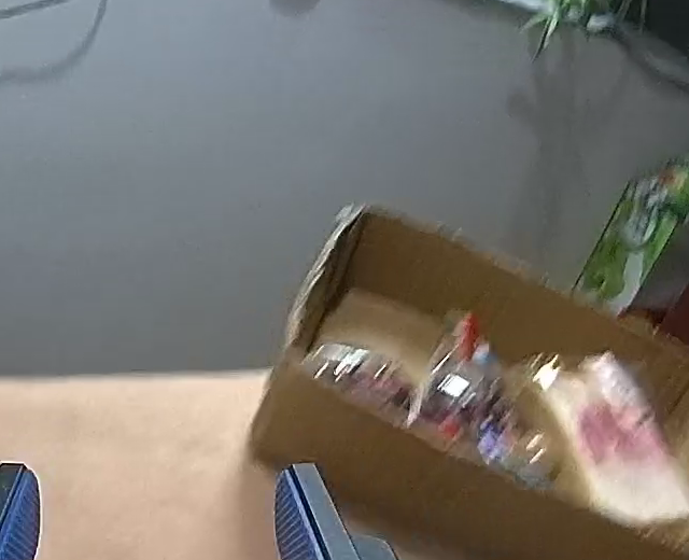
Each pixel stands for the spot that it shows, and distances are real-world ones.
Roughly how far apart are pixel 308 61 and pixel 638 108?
1.751 feet

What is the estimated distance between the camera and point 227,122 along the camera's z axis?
26.26 inches

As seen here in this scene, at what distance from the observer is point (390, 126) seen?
2.461 ft

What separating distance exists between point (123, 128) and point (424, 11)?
348 mm

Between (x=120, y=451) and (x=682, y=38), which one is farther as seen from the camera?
(x=682, y=38)

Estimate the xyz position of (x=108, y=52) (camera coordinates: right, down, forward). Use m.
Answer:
(-0.214, -0.220, 0.574)

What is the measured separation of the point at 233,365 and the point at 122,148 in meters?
0.353

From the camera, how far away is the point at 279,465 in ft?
0.937

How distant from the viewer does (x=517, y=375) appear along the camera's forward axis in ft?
1.189

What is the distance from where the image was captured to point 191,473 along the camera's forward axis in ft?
0.873

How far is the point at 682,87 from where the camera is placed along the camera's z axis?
2.976 ft

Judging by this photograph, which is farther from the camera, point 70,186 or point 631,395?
point 70,186

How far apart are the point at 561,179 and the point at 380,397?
0.721 metres

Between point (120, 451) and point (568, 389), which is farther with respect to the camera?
point (568, 389)

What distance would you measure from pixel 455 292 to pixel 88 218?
433 millimetres

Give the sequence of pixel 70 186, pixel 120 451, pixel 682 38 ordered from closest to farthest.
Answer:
pixel 120 451
pixel 70 186
pixel 682 38

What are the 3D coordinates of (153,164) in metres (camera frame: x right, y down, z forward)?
(-0.195, -0.122, 0.660)

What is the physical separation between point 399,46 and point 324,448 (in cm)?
53.9

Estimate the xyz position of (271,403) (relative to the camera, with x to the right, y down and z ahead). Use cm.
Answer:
(-2.9, 5.1, 26.9)

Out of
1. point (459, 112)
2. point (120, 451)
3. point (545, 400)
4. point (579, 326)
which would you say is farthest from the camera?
point (459, 112)

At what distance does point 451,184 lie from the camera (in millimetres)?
838

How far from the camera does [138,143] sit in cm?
64.1

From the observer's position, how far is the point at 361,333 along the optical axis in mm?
386
